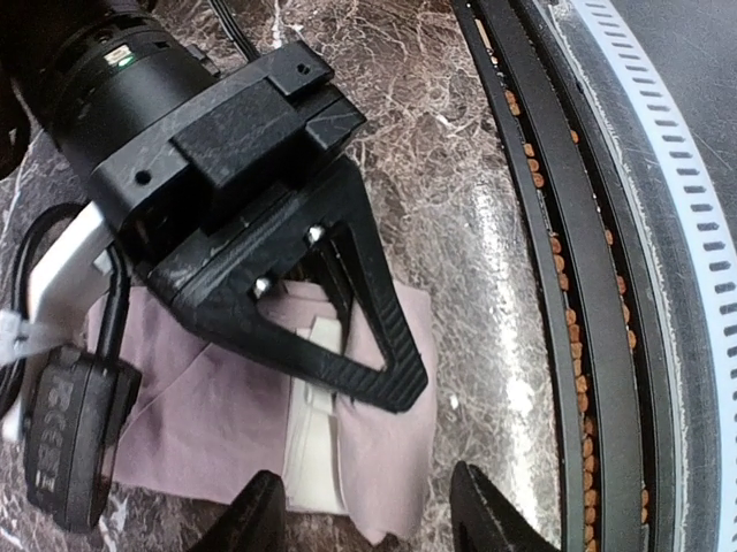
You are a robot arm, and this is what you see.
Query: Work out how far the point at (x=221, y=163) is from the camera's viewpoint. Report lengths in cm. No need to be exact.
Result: About 7 cm
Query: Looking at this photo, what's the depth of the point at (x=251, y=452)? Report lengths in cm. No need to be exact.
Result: About 14 cm
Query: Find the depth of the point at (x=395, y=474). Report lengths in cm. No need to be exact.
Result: About 12 cm
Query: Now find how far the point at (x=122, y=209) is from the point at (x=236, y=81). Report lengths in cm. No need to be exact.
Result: About 4 cm
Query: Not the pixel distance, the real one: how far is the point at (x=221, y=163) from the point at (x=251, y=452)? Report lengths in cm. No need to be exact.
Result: About 12 cm
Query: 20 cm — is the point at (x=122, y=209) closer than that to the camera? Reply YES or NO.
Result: YES
